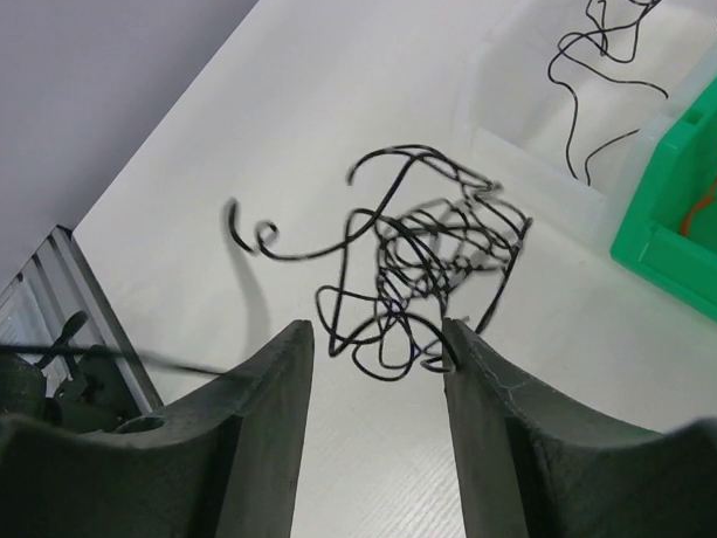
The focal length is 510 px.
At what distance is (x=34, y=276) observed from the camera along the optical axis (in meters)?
0.60

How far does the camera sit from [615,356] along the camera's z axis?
26.3 cm

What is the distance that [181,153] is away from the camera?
53.8 centimetres

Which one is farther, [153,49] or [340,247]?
[153,49]

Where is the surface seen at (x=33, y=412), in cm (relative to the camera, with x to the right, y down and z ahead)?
(-21.4, 9.5, 34.0)

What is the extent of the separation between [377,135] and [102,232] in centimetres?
33.8

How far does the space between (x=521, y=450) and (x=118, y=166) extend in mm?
661

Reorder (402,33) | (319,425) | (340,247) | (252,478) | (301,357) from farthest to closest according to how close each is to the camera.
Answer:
(402,33), (340,247), (319,425), (301,357), (252,478)

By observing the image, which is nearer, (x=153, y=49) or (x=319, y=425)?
(x=319, y=425)

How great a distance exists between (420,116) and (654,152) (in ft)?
0.67

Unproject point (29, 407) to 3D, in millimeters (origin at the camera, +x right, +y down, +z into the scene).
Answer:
(-215, 91, 338)

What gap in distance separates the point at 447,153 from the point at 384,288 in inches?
4.30

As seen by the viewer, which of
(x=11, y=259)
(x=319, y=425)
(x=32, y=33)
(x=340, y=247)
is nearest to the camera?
(x=319, y=425)

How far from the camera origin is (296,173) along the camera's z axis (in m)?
0.44

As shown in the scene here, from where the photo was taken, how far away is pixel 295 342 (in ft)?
0.39

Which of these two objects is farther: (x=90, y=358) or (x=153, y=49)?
(x=153, y=49)

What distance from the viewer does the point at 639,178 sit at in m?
0.23

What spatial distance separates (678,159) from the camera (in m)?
0.21

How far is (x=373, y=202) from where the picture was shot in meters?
0.39

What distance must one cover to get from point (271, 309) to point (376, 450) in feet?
0.46

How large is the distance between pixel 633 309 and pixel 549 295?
46 millimetres

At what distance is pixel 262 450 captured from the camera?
0.281 feet

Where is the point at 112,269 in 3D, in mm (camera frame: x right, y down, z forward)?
(-250, 1, 525)
